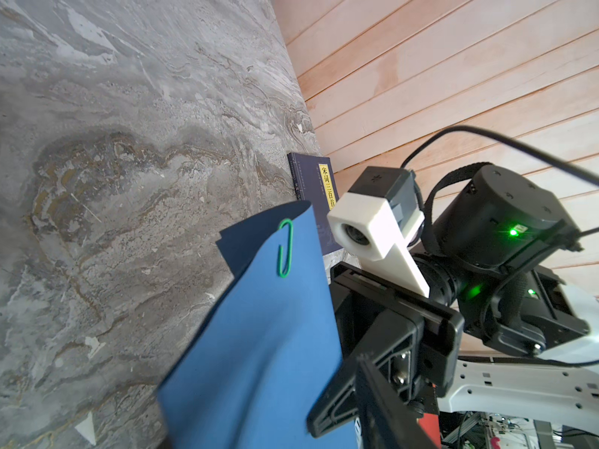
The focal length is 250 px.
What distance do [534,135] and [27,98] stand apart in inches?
27.99

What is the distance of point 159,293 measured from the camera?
0.709 feet

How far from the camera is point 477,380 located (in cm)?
35.8

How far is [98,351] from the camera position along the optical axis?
0.567 ft

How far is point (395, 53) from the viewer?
528 millimetres

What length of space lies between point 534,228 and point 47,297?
0.324m

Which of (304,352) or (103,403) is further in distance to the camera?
(103,403)

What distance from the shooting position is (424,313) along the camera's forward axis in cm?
17.0

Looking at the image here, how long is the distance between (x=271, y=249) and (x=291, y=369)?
60 mm

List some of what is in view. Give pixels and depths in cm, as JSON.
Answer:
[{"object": "sheet", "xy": [261, 350], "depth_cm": 10.9}, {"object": "green paperclip", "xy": [286, 249], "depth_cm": 11.0}, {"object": "gold label", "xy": [328, 185], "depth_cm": 52.1}]

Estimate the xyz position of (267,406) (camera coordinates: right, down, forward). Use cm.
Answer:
(-1.5, 7.9, 11.6)

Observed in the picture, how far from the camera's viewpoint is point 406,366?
0.156 metres

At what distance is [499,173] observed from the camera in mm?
193

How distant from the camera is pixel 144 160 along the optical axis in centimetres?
23.2

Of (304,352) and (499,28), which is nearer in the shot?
(304,352)

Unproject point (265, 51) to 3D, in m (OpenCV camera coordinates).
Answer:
(-0.063, -0.300, 0.471)

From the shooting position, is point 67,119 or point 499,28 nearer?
point 67,119

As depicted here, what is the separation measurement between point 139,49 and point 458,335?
1.187 feet
